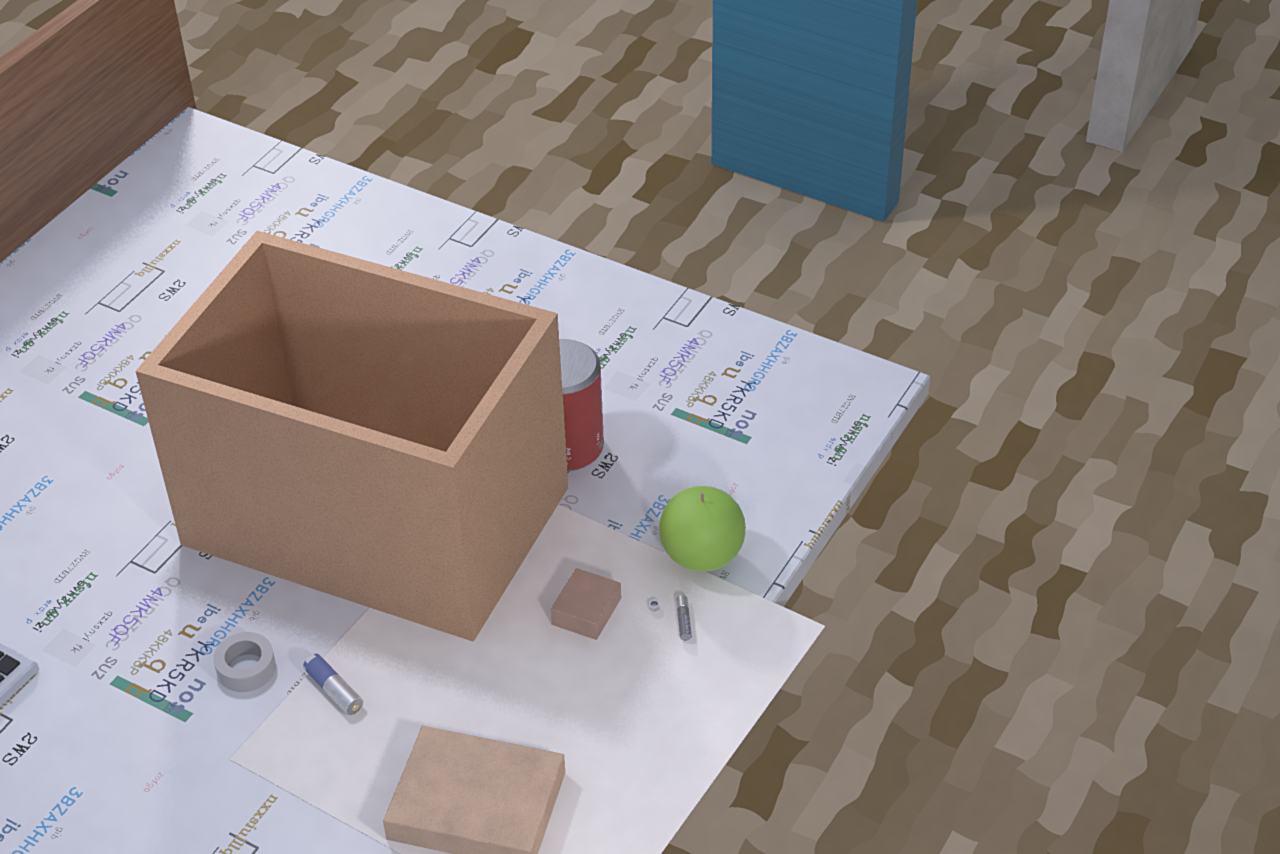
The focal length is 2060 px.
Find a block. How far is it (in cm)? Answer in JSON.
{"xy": [586, 603], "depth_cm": 180.8}
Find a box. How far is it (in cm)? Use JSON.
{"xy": [474, 795], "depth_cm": 166.1}
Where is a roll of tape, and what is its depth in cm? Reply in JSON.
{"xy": [250, 674], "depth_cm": 176.4}
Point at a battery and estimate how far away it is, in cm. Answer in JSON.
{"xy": [333, 684], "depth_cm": 175.6}
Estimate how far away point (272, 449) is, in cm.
173.6
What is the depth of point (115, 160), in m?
2.295
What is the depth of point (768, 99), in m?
3.266
